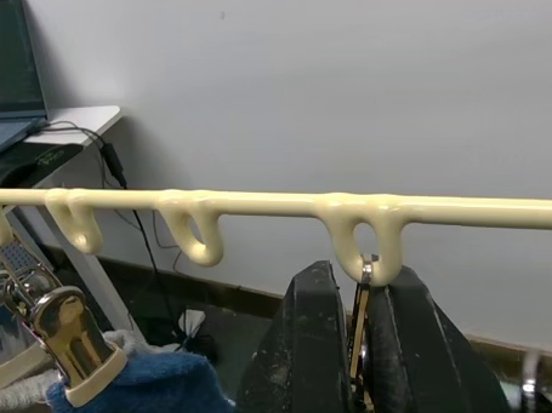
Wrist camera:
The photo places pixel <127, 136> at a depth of 1.083 m.
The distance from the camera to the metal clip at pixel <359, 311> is 0.082 m.
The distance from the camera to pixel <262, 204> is 0.096 m.
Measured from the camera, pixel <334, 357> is 0.066 m away.
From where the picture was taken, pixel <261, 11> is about 0.770 m away.
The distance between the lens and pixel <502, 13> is 0.609 m.
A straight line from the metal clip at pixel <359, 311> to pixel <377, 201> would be 0.020 m long.
